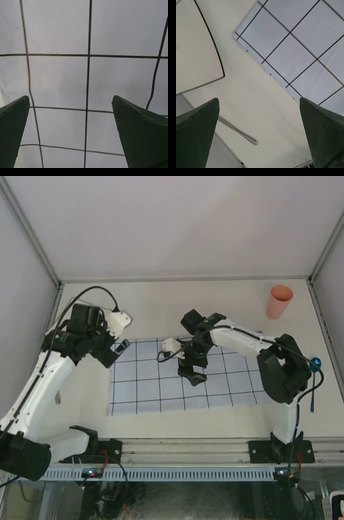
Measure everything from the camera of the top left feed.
I need the distance from the fingertips to the cloth at pixel (x=64, y=79). In cm, please. Digits only.
Answer:
5.3
